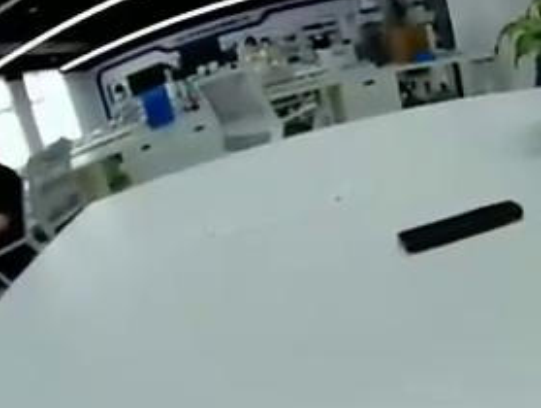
Does the camera see the slim black remote control at pixel (460, 230) at a greater distance than the surface at (464, 175)? Reply YES or NO. NO
what is distance of the big white table at pixel (270, 385) to the camera
Round it. 30 cm
depth from camera for the surface at (429, 173)
Round it. 60 cm
